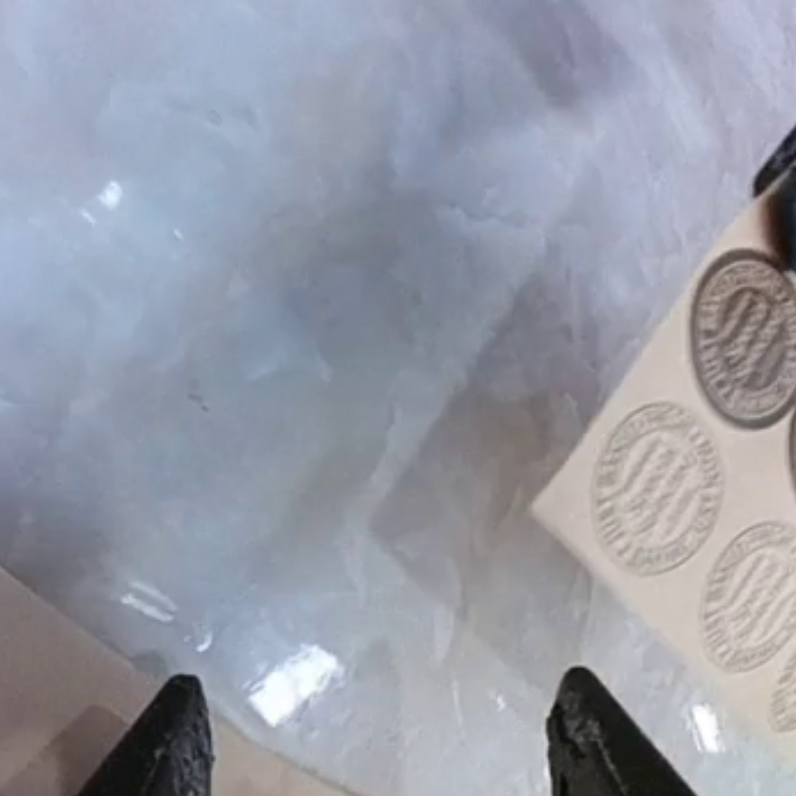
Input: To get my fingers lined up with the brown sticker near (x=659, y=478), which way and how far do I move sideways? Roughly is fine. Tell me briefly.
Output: Laterally, the brown sticker near (x=659, y=478) lies away from the gripper tips by 4cm right.
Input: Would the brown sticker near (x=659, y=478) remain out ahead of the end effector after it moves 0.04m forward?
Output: Nope.
